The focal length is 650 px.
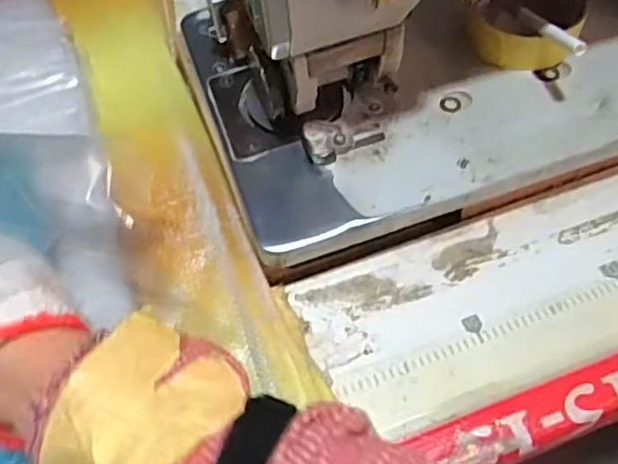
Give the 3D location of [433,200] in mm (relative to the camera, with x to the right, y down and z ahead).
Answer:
(77, -20, 408)

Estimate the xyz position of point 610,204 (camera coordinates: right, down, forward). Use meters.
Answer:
(0.211, -0.020, 0.461)

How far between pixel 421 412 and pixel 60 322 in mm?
214

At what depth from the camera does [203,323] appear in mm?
394

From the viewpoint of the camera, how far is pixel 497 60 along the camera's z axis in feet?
1.515

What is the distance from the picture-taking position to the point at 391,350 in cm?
41.2

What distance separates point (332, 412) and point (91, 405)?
0.098m

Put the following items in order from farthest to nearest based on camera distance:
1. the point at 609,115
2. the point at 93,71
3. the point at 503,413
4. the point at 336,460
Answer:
the point at 93,71, the point at 609,115, the point at 503,413, the point at 336,460

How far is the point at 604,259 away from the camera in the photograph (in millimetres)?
438

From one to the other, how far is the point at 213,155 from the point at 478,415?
0.241 m

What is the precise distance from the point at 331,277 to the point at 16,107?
0.849 ft

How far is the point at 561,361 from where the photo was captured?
1.309 ft

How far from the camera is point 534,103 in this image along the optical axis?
0.446 meters

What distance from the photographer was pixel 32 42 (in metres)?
0.512

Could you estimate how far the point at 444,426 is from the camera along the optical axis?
15.20 inches

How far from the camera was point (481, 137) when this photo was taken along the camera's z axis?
16.93 inches

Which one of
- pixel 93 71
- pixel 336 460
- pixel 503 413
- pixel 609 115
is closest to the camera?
pixel 336 460

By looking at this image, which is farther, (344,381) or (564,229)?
(564,229)

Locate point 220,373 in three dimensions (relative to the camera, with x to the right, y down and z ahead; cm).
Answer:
(-3.8, 6.0, 27.9)

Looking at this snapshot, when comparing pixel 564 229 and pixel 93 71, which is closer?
pixel 564 229

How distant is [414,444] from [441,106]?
221mm

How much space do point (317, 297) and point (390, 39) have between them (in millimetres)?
171

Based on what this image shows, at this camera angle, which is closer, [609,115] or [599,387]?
[599,387]
